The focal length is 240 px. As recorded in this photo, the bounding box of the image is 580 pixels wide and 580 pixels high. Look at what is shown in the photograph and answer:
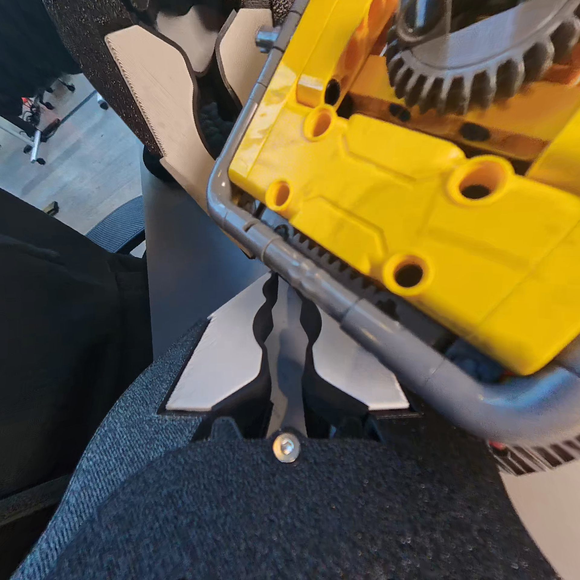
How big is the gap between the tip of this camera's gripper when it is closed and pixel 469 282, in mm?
117

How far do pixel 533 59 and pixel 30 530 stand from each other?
0.897 ft

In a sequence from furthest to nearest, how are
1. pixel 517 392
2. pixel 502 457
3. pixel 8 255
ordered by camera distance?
pixel 8 255 → pixel 502 457 → pixel 517 392

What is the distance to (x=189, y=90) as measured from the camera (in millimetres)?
100

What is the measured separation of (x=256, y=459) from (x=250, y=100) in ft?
0.283

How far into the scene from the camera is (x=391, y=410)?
0.063 meters

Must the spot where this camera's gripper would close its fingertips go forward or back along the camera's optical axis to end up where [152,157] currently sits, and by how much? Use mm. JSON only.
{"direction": "forward", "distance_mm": 107}

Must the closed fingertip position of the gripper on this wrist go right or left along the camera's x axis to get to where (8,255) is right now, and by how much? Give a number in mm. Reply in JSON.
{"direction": "left", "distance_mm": 211}

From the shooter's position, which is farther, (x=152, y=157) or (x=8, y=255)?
(x=152, y=157)

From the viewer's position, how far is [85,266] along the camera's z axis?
23.1 centimetres

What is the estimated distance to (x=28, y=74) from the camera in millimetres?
197

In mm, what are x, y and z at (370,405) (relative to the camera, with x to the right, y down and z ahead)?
(21, 30, 64)

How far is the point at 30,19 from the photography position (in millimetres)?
163

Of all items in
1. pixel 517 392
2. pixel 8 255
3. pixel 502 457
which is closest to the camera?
pixel 517 392

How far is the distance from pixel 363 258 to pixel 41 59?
303mm

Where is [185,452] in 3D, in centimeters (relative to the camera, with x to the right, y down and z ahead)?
(-2.2, 3.4, 5.0)

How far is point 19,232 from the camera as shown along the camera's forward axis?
20.5cm

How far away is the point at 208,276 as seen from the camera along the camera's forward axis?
21.4 centimetres

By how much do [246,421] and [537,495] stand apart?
0.440 feet

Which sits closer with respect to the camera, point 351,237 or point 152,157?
point 351,237

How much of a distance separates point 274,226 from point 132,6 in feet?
0.336

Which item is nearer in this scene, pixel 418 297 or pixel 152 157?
pixel 418 297

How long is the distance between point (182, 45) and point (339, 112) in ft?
0.334

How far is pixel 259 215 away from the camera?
0.070m

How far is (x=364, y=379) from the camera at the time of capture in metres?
0.070

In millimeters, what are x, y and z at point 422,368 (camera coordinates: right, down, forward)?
(24, 14, 44)

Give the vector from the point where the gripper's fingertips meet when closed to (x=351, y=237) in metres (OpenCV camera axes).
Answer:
(0.013, 0.004, -0.103)
